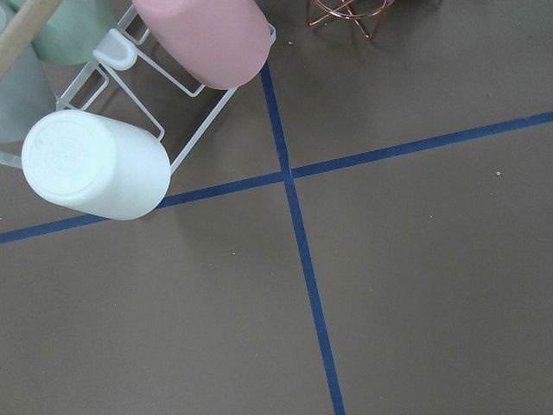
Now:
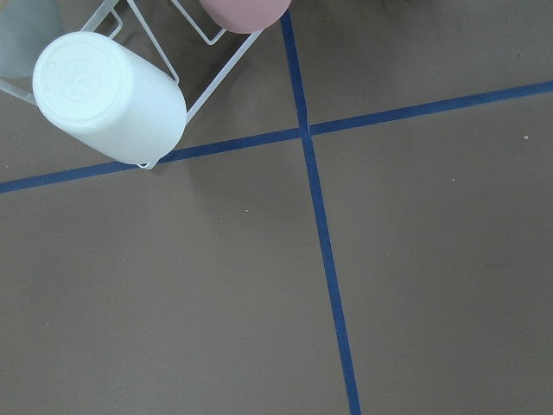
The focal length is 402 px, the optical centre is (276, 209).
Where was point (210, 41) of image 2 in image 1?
[192, 93]
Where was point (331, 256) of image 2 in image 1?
[317, 294]
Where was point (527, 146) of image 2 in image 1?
[500, 182]
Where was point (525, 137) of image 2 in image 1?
[498, 173]
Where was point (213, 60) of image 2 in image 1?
[196, 110]
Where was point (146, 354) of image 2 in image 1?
[141, 398]
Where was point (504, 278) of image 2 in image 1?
[484, 310]
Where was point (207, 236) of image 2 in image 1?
[197, 279]
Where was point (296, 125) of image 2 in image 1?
[279, 169]
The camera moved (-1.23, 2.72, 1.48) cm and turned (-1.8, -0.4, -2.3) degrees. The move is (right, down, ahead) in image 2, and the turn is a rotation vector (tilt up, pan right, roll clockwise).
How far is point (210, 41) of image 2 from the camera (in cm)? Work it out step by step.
Match in image 1: (192, 93)
Lens distortion: small
With the camera's turn undone = (192, 93) rotated by (1.8, 0.4, 2.3) degrees = (199, 76)
Shift in y = 76 - 41 = 35 px
Pixels from centre = 76 - 209 = -133 px
Depth = (focal length × move down - pixels from centre × move ahead) / shift = (402 × 2.72 - (-133) × 1.48) / 35 = (1093.44 - (-196.84)) / 35 = 1290.28 / 35 = 36.9 cm
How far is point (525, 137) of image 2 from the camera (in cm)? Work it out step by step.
Match in image 1: (498, 173)
Lens distortion: small
With the camera's turn undone = (498, 173) rotated by (1.8, 0.4, 2.3) degrees = (504, 169)
Shift in y = 169 - 137 = 32 px
Pixels from centre = 169 - 209 = -40 px
Depth = (focal length × move down - pixels from centre × move ahead) / shift = (402 × 2.72 - (-40) × 1.48) / 32 = (1093.44 - (-59.2)) / 32 = 1152.64 / 32 = 36.0 cm
